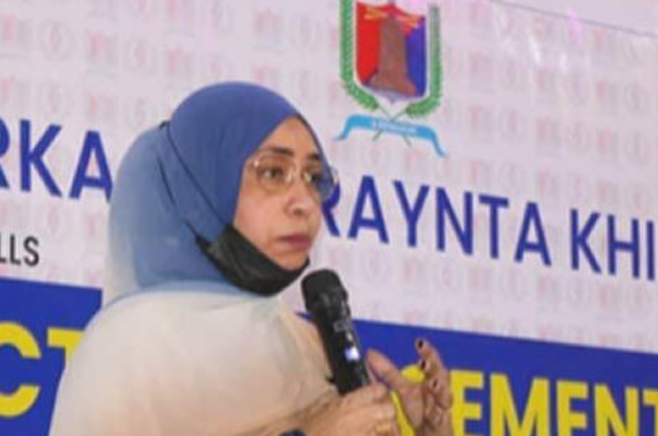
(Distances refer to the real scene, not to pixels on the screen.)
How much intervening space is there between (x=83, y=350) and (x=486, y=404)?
112 centimetres

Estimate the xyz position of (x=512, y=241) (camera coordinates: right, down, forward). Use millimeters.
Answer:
(366, 47, 7039)

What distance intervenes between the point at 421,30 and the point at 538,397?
30.7 inches

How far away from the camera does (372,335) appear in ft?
21.8

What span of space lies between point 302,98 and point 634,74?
108 cm

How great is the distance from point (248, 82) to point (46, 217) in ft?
2.08

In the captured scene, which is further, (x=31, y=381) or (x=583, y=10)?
(x=583, y=10)

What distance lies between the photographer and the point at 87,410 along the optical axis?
6.04 metres

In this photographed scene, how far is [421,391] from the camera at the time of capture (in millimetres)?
6702

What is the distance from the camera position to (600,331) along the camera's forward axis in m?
7.25

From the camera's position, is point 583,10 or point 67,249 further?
point 583,10

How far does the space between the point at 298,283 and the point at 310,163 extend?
8.9 inches

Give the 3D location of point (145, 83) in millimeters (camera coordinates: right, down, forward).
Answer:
(-326, -239, 6274)

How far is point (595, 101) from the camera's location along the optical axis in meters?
7.32

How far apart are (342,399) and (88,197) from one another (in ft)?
2.28

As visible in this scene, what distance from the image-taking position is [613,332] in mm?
7290

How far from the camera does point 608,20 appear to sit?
7.40m

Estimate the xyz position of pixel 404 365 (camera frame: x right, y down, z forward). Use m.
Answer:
(0.14, 0.28, 6.70)

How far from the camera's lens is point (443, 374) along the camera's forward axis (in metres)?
6.74

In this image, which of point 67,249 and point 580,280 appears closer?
point 67,249

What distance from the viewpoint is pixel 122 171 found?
6193 mm
